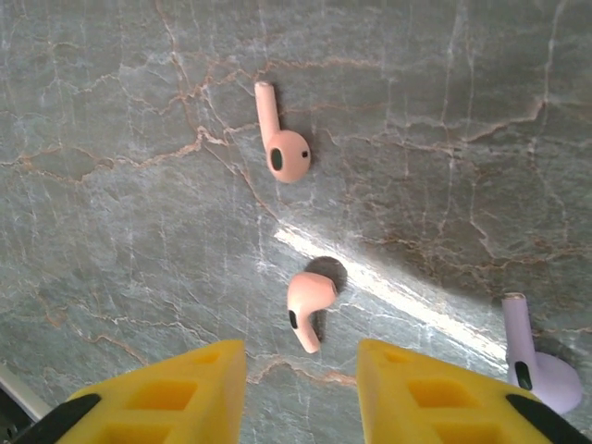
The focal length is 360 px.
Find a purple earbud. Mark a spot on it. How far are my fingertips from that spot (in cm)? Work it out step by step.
Where the fingertips would meet: pixel (301, 354), depth ≈ 9.3 cm
Purple earbud: pixel (541, 371), depth ≈ 9.4 cm
Forward = object depth - fingertip depth = 9.4 - 9.3 = 0.1 cm
Right of the fingertips ≈ 6.3 cm
Down from the fingertips ≈ 0.5 cm
Total distance = √(forward² + right² + down²) = √(0.1² + 6.3² + 0.5²) = 6.3 cm
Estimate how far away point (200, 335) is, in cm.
16.5
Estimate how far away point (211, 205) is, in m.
0.142
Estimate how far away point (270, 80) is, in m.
0.117
